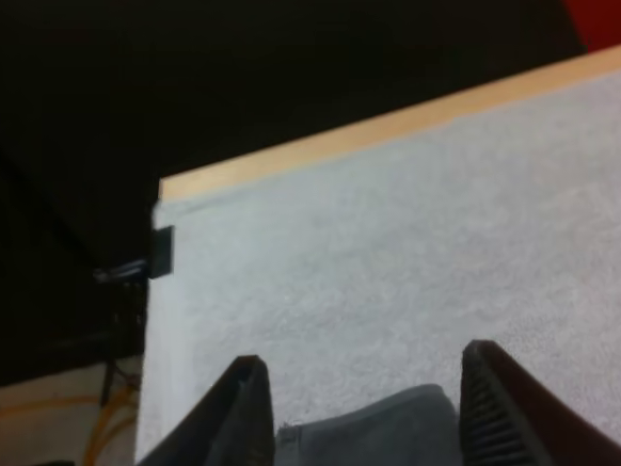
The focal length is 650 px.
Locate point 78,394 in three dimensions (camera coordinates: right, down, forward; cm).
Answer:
(-42.9, 29.9, 121.8)

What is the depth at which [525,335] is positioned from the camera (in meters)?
0.477

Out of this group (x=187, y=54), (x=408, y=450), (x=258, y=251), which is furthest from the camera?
(x=187, y=54)

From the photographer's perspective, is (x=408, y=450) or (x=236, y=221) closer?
(x=408, y=450)

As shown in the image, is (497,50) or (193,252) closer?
(193,252)

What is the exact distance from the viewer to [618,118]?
0.580m

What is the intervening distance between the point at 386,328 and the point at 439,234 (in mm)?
100

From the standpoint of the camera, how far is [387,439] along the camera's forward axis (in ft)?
1.417

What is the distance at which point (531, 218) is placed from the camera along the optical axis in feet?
1.765

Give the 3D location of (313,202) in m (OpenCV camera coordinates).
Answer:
(0.003, -0.029, 0.608)

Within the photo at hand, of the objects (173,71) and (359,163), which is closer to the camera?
(359,163)

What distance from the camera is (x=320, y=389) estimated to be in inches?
19.26

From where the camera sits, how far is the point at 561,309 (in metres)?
0.482

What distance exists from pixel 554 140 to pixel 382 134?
160 millimetres

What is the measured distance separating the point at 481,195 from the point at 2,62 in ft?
2.109

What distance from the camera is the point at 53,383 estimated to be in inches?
49.06

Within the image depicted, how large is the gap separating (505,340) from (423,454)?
0.112m

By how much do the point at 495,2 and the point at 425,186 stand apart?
0.388 metres

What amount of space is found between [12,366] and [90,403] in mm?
228

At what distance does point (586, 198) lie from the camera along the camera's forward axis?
0.537 meters

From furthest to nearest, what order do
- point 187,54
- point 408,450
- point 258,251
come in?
point 187,54 > point 258,251 > point 408,450

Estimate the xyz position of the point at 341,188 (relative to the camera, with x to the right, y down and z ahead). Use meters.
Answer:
(0.030, -0.042, 0.610)

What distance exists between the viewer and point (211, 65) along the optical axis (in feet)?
2.835
